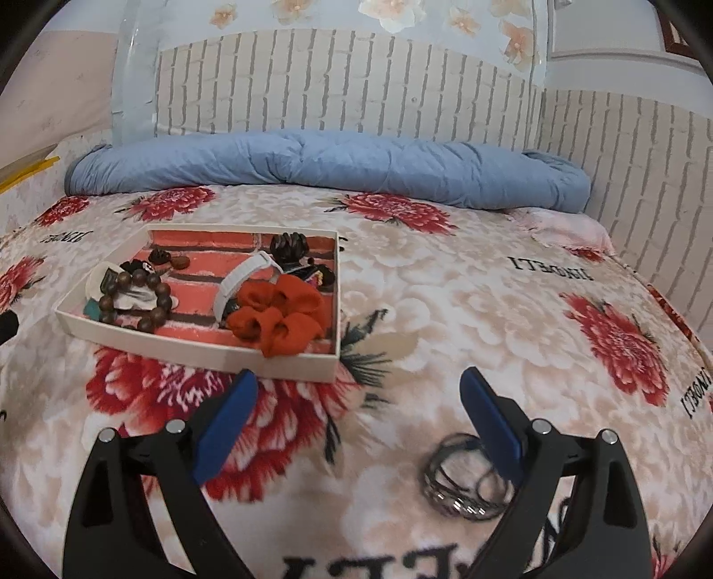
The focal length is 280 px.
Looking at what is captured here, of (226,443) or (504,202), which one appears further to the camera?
(504,202)

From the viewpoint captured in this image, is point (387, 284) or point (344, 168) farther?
point (344, 168)

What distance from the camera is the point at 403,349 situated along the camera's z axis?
258 mm

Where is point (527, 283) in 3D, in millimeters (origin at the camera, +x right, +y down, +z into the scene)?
(288, -15, 401)

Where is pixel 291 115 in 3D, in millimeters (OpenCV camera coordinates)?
(-271, -723, 934)

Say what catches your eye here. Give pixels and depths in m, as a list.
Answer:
- orange scrunchie (279, 319): 0.199 m
- rolled blue quilt (330, 167): 0.674 m

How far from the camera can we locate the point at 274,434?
17.4 cm

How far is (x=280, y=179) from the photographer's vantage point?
2.301 feet

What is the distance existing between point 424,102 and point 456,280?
0.971 metres

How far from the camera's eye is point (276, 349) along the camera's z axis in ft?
0.592

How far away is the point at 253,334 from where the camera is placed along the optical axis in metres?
0.201

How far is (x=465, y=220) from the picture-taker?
642mm

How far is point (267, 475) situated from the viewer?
0.475ft

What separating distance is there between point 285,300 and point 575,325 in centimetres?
40.0

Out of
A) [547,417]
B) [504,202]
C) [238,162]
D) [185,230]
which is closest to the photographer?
[547,417]

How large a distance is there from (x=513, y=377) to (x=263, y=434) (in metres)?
0.231

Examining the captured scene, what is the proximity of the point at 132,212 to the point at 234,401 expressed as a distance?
696 millimetres

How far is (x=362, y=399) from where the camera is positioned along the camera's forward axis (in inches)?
8.23
